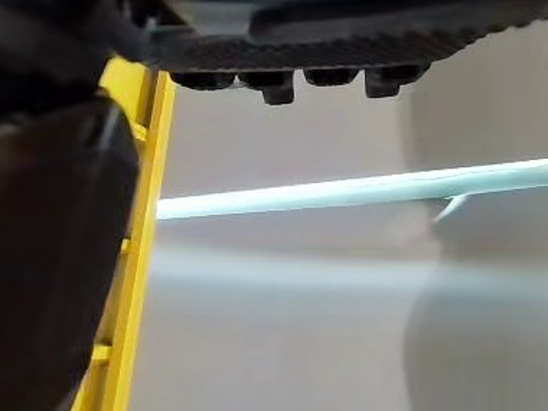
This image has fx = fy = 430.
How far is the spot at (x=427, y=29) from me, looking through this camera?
Approx. 2.5 inches.
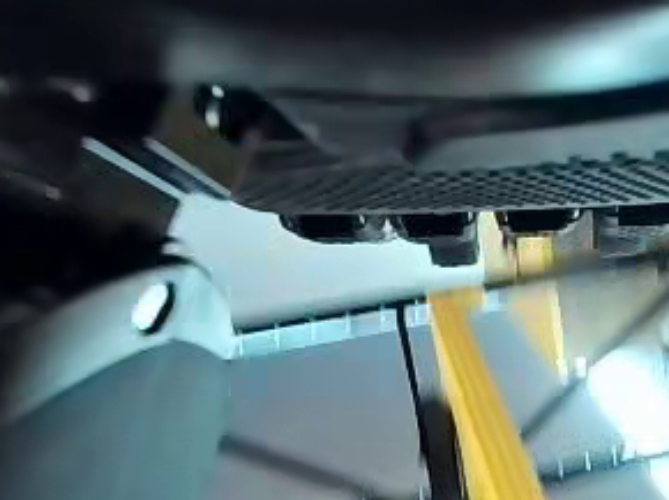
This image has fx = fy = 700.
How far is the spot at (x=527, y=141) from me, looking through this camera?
Approx. 2.6 inches.
